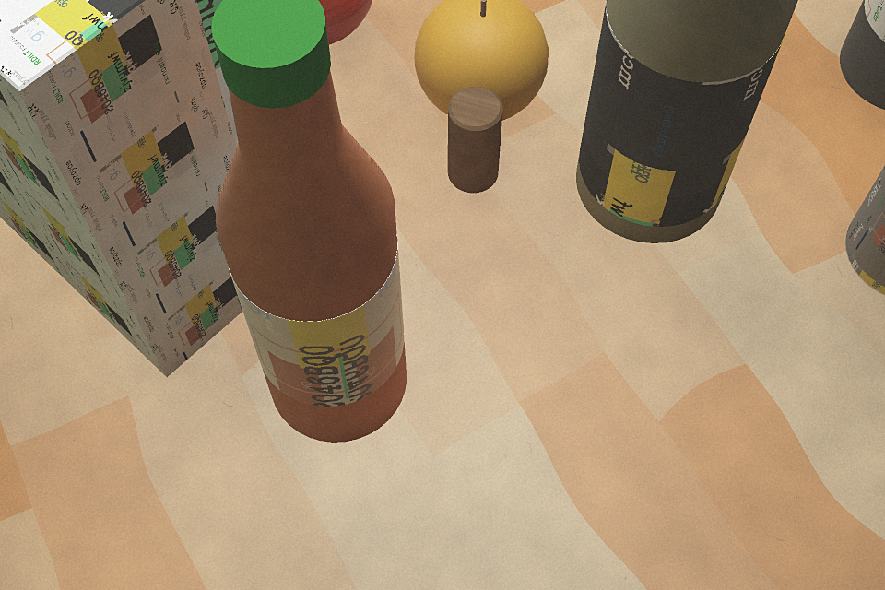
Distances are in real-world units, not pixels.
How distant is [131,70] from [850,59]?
0.371m

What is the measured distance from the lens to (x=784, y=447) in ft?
1.632

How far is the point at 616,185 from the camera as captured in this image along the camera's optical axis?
0.516 meters

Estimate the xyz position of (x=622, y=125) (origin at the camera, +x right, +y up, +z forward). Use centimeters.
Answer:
(7.4, 7.0, 48.1)

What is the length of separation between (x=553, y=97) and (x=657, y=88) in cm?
13.9

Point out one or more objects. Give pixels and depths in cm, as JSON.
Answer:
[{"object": "bottle", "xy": [308, 227], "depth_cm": 36.0}]

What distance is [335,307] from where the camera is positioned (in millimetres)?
391

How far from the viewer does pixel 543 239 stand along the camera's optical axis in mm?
546

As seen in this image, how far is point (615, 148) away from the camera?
0.496m

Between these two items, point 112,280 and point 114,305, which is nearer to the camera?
point 112,280

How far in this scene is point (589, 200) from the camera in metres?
0.545

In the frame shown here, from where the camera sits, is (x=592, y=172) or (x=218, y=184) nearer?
(x=218, y=184)

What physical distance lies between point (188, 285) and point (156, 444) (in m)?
0.074

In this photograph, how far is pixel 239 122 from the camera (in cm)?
33.2

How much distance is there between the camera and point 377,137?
57.3 centimetres

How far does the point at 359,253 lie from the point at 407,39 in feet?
0.837

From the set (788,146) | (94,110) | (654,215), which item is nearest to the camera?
(94,110)

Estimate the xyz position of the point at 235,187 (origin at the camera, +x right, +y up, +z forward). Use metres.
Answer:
(-0.064, 0.033, 0.363)
